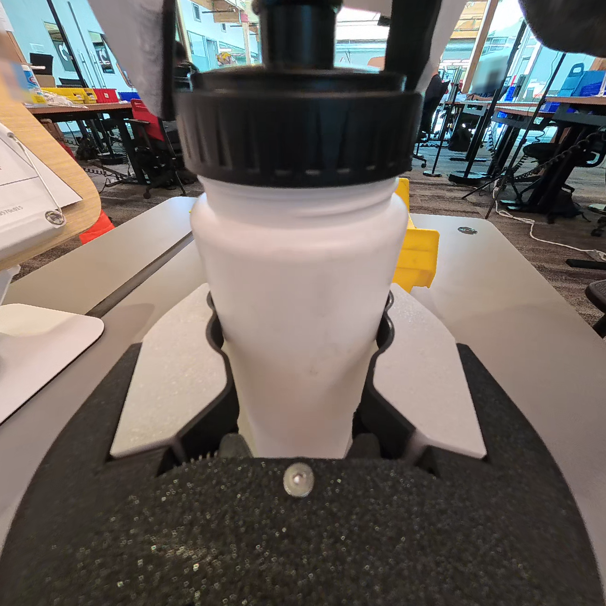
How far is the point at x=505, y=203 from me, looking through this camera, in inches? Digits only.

98.9

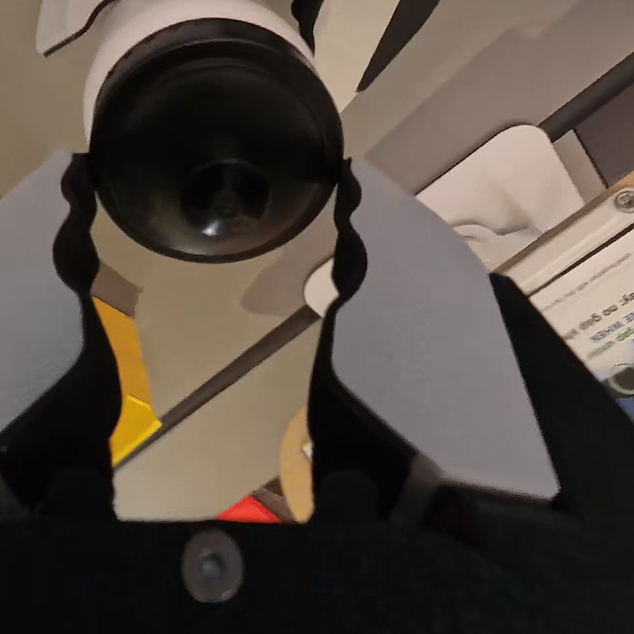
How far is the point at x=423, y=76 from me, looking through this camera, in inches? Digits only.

13.9

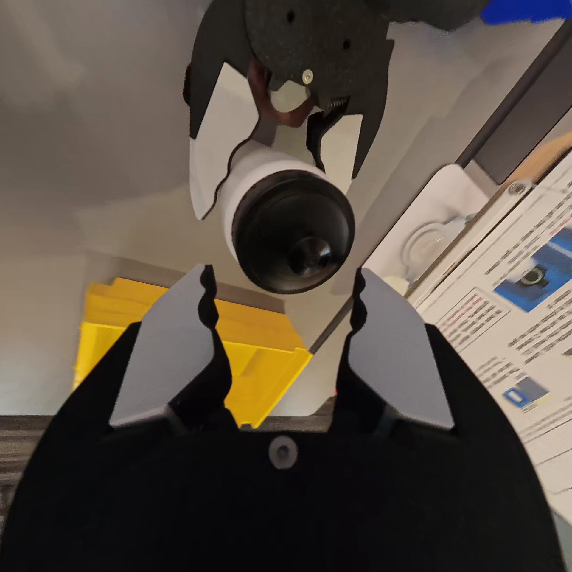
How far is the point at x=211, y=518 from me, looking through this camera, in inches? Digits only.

1.6

